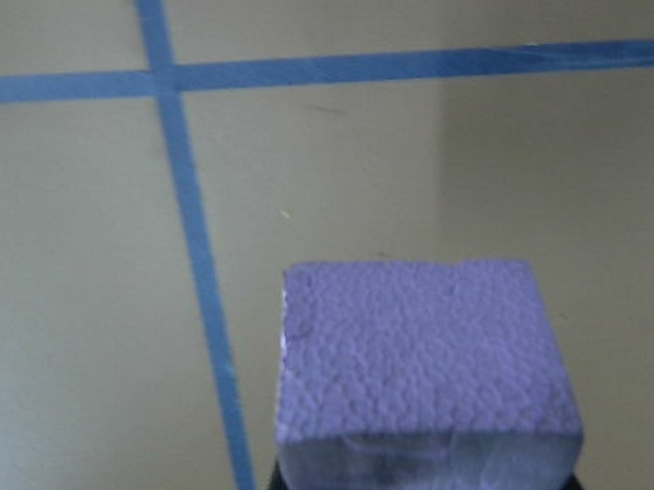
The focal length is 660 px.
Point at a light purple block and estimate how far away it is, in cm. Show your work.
Pixel: (427, 432)
Edge pixels: (277, 413), (577, 413)
Apparent size = 577 - 277 = 300 px
True size ≈ 5.2 cm
Distance from the camera = focal length × true size / apparent size = 660 × 5.2 / 300 = 11.4 cm
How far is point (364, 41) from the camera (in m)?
0.227
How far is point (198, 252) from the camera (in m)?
0.266
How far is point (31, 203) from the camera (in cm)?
26.0
